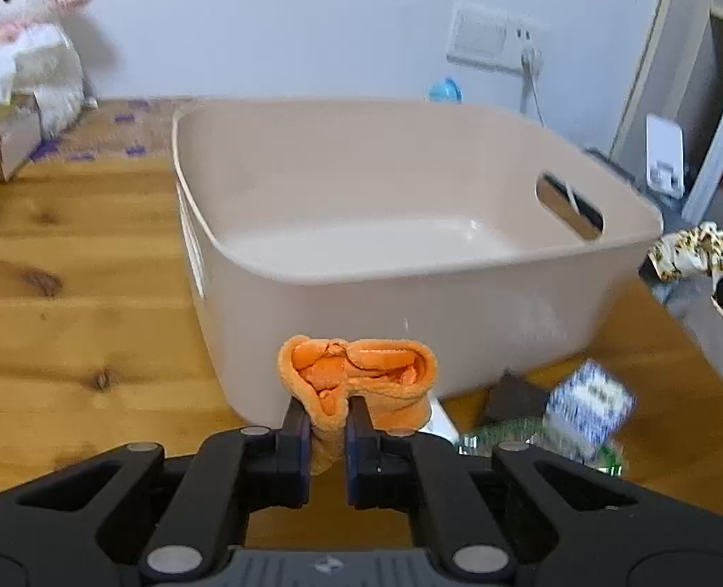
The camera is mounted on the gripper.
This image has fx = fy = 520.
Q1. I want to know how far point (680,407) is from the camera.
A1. Roughly 0.342m

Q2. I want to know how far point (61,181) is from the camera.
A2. Roughly 0.434m

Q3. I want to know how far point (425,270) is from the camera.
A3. Roughly 0.211m

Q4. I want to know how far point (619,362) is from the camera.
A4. Roughly 0.372m

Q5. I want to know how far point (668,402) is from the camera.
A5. Roughly 0.344m

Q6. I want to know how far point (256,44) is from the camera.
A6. Roughly 0.627m

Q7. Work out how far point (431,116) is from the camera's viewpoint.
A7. Roughly 0.406m

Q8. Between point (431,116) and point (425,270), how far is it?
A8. Roughly 0.240m

